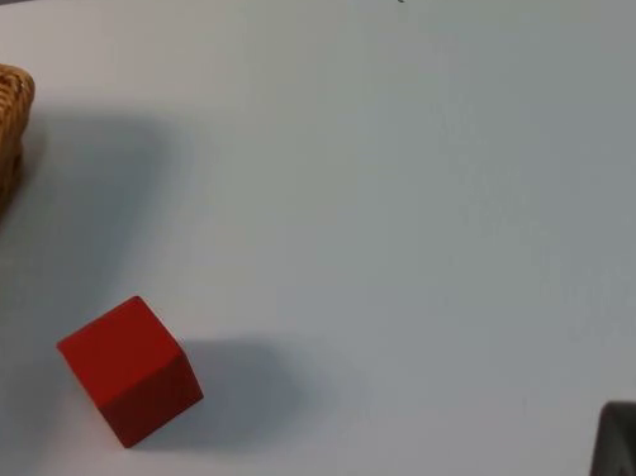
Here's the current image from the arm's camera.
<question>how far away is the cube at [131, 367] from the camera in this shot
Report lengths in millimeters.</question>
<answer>395 millimeters</answer>
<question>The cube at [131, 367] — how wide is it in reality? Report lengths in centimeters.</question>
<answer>5.0 centimeters</answer>
